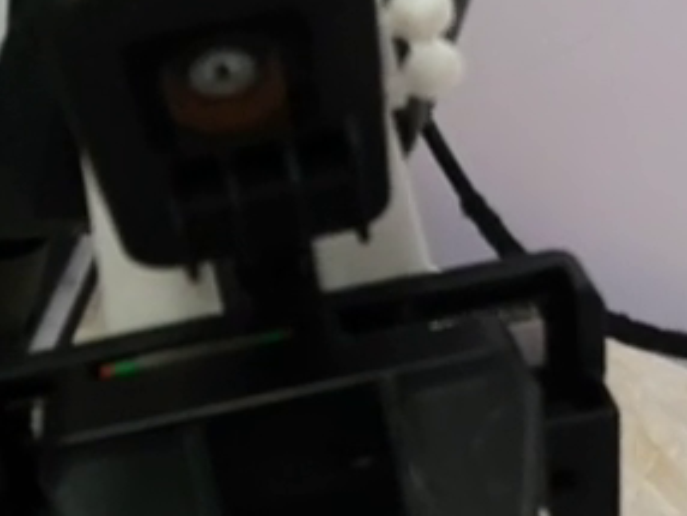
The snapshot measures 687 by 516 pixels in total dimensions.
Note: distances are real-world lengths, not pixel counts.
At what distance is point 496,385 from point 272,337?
0.119ft

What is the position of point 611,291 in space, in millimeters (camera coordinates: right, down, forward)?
(166, 20, 751)

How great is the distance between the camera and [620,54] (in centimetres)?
65.3

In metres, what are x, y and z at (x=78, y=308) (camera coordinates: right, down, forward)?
(-0.121, 0.022, 0.557)

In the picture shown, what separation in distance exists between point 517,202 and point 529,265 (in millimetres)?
534

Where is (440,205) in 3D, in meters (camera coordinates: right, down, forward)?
(0.057, -0.031, 0.721)

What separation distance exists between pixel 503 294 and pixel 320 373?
3.6 cm

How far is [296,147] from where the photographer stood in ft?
0.47

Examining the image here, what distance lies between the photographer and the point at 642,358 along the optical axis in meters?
0.70

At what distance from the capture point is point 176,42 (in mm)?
126

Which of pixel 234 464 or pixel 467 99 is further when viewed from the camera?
pixel 467 99

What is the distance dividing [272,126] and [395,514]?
0.223ft

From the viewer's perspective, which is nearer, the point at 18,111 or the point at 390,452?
the point at 390,452

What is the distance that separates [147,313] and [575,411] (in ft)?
0.22

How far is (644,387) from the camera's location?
680mm

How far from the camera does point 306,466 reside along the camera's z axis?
0.566ft

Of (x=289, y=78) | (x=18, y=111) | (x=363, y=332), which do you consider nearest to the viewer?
(x=289, y=78)

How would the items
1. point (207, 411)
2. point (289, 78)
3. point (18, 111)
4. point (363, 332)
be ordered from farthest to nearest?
point (18, 111), point (363, 332), point (207, 411), point (289, 78)

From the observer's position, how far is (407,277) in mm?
194

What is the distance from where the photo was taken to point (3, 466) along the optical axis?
0.18 metres

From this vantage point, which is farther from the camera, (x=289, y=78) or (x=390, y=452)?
(x=390, y=452)

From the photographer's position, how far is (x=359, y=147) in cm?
14.2

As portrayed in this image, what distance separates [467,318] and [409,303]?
1.1 cm
